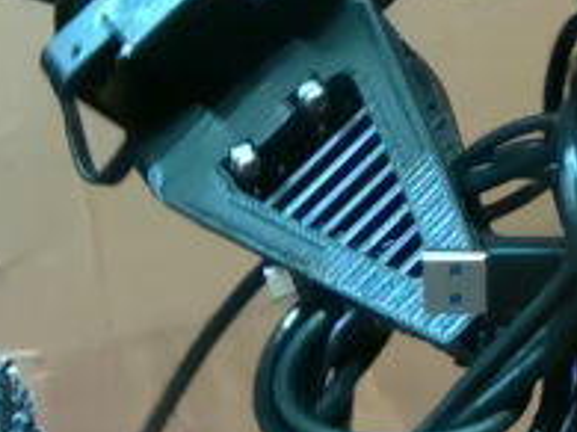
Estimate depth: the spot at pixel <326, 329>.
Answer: around 21.7 centimetres
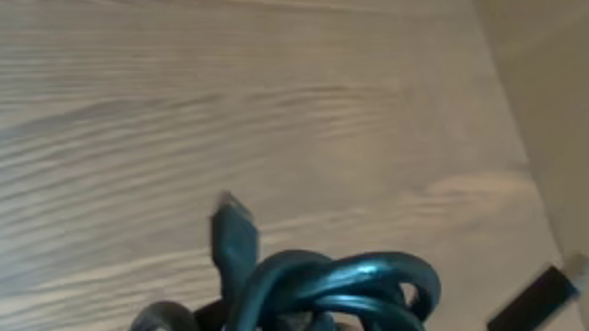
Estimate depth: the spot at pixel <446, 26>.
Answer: around 88.5 centimetres
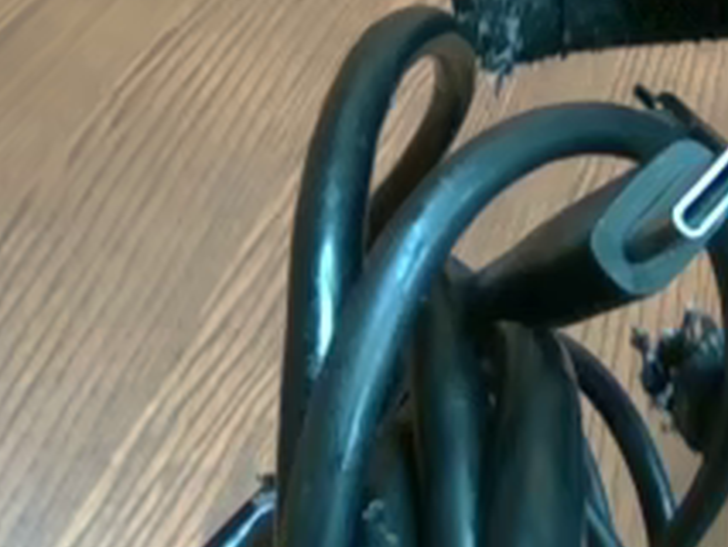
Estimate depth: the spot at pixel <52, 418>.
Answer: around 54.1 centimetres
